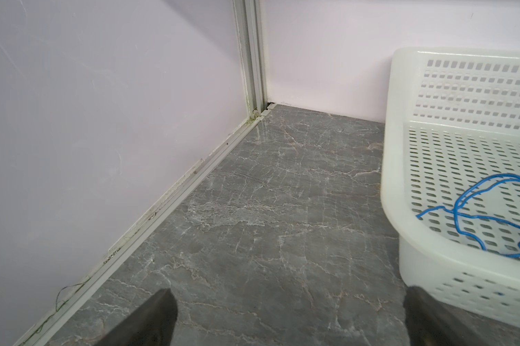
- Is the fingertip distance to the white basket at column 487, row 112 shorter than 0.59 m?
- Yep.
